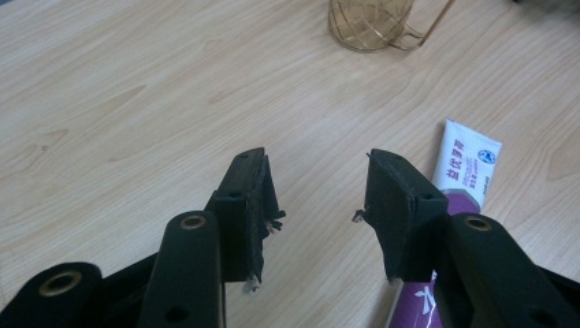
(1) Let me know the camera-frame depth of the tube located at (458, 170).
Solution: 20.6 centimeters
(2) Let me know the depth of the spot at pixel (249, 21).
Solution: 29.7 centimeters
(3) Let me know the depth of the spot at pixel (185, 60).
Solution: 27.5 centimeters
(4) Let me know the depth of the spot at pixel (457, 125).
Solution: 23.3 centimeters
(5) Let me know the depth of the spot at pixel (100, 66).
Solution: 27.4 centimeters
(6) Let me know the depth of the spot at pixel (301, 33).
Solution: 28.9 centimeters
